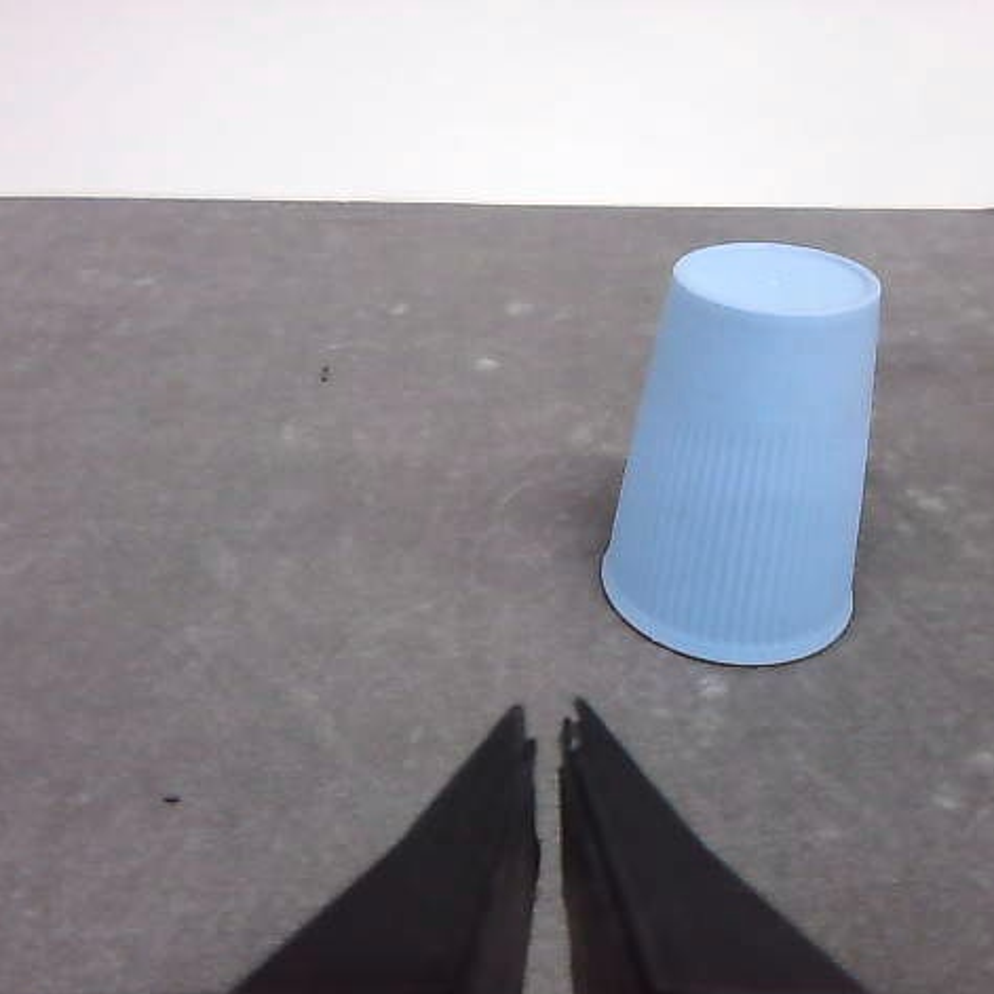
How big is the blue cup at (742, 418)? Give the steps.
Actual span ~ 12.7 cm
Edge pixels: (719, 662), (760, 244)
Span in the image = sqrt((760 - 719)**2 + (662 - 244)**2) = 420 px
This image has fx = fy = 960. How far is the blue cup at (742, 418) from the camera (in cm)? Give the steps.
Depth = focal length * actual span / span in the image = 960 * 12.7 / 420 = 29.0 cm
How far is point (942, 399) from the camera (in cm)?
45.5
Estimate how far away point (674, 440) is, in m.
0.277
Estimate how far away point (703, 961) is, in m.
0.072
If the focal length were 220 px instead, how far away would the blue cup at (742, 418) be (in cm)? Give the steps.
Depth = focal length * actual span / span in the image = 220 * 12.7 / 420 = 6.7 cm
